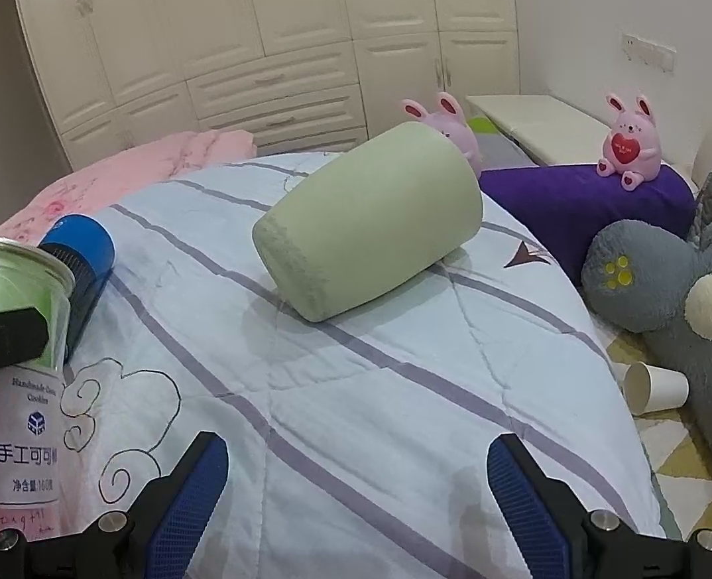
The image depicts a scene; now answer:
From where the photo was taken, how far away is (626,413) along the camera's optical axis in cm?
15.2

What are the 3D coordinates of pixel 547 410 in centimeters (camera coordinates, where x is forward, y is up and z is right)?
(14.6, -4.7, 7.7)

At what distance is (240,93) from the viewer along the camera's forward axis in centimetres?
170.9

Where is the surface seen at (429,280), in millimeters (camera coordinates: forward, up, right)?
(221, 5, 40)

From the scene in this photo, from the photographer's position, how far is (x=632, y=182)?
0.547 metres

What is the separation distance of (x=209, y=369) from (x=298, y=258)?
73 mm

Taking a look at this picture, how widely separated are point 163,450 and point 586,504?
0.575 ft

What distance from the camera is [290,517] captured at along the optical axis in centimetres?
12.7

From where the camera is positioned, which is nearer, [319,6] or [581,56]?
[581,56]

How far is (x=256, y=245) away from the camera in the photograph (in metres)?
0.205

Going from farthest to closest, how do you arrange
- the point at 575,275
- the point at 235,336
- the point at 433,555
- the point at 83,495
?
the point at 575,275, the point at 235,336, the point at 83,495, the point at 433,555

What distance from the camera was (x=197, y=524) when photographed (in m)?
0.084

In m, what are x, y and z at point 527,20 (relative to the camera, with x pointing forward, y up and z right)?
(1.435, 1.232, 0.756)

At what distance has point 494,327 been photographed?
0.186 metres

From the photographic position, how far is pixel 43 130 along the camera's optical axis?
8.425 ft

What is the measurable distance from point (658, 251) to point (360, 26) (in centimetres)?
161.2

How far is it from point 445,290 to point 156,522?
0.177 metres

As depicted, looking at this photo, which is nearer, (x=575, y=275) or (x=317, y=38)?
(x=575, y=275)

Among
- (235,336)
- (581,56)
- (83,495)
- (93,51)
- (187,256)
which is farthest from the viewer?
(93,51)

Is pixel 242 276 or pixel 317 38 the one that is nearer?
pixel 242 276

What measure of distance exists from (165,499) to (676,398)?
0.601m

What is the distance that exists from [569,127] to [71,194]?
1.611m

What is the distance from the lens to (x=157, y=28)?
56.76 inches
